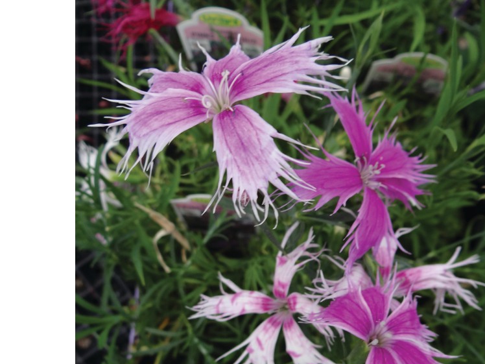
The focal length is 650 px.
To pick up the pink dianthus flower at (366, 180), how wide is it across? Tell me briefly.
About 0.052 metres across.
how long is the white and pink striped flower at (230, 116) actually, not in the image
Tell me briefly.
0.062 metres end to end.
How long would a straight line from the pink dianthus flower at (366, 180) to the fringed petal at (286, 71) be? Tell me briefly.
approx 0.040 metres
